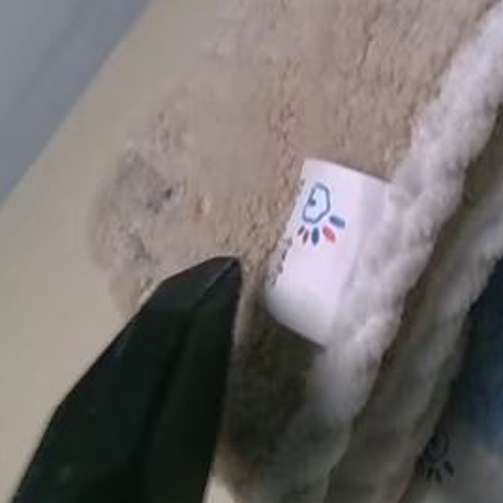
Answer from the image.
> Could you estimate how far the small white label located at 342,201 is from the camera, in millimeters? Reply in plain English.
The estimated depth of the small white label located at 342,201 from the camera is 112 millimeters.
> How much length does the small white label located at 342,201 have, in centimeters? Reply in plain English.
The longest visible dimension of the small white label located at 342,201 is 2.6 centimeters.
